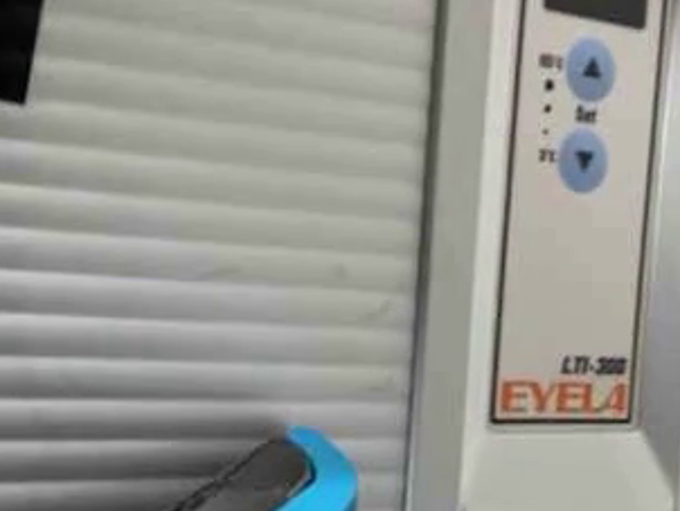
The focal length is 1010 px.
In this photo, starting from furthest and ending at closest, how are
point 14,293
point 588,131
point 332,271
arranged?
point 588,131 > point 332,271 > point 14,293

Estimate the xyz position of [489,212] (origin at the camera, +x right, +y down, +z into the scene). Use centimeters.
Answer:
(3.2, -0.9, 22.4)

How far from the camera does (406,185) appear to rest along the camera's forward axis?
21.2cm

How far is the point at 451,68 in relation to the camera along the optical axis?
21.5cm

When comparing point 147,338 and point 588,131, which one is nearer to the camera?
point 147,338

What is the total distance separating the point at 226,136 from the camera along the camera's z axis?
0.194 m

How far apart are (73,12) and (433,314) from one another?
0.303ft

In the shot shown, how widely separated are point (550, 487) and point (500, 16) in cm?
10.4

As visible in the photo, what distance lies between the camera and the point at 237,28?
195 millimetres

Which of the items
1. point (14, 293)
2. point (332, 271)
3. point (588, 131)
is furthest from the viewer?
point (588, 131)

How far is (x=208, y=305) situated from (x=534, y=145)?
85mm

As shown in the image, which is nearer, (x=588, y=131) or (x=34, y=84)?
(x=34, y=84)

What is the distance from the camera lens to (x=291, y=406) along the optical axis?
7.90 inches

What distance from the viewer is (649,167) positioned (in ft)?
0.814

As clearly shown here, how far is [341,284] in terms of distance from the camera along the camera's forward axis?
8.09 inches

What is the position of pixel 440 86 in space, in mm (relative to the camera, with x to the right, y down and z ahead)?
(20, -34, 215)

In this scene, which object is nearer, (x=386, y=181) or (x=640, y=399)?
(x=386, y=181)

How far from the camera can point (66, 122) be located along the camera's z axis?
180mm

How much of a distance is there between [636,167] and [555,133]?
0.082 feet

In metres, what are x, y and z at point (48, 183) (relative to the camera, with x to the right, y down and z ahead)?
(-0.052, -0.013, 0.179)

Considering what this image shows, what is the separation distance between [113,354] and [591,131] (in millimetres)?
121

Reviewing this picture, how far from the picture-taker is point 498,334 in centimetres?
22.8

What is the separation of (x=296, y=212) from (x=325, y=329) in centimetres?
2.4
